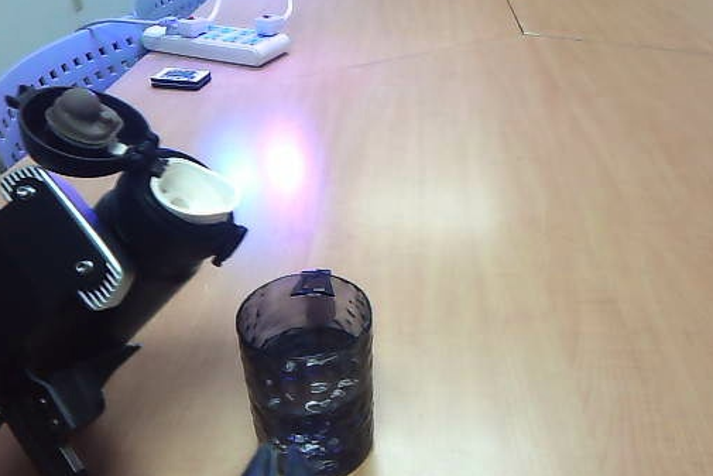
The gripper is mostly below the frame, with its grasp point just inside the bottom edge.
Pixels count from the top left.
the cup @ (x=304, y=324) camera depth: 40.1 centimeters
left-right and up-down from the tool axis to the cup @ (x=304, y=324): left by 1.4 centimeters, then down by 19.0 centimeters
